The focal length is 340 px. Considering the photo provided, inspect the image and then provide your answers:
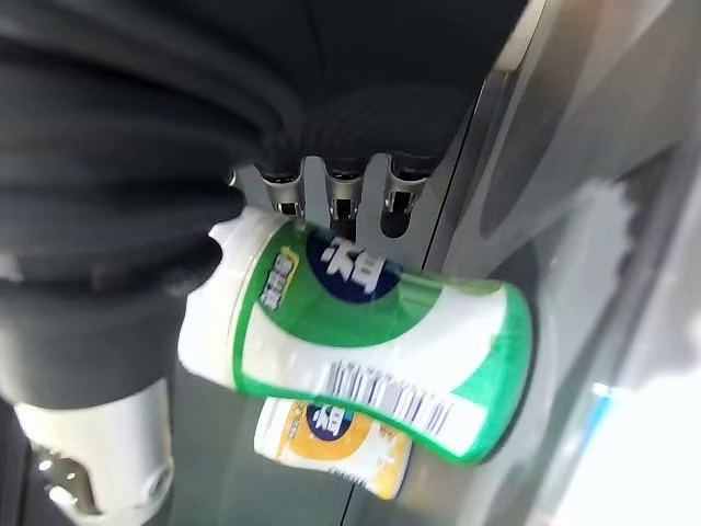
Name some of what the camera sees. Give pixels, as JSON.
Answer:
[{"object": "green canister", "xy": [362, 330]}, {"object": "yellow canister", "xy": [330, 444]}]

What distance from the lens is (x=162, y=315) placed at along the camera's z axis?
0.065 m

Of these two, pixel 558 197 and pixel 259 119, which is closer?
pixel 259 119

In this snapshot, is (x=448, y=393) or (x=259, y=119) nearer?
(x=259, y=119)

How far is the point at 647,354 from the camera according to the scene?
0.075 meters

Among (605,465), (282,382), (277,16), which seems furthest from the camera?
(282,382)

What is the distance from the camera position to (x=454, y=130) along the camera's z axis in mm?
81

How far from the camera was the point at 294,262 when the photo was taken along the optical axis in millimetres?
108

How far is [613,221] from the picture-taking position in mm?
96

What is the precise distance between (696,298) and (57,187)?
11.3 cm

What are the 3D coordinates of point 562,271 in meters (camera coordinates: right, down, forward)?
(0.077, -0.003, 0.116)

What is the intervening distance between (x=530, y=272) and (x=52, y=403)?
154 mm

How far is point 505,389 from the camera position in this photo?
0.103 metres

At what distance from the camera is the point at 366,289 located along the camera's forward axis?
0.107 metres

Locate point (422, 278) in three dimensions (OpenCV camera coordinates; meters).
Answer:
(0.029, 0.000, 0.112)

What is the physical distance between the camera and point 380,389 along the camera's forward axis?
10.1 centimetres

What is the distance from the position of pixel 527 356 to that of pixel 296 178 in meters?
0.099

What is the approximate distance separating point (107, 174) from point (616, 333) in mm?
112
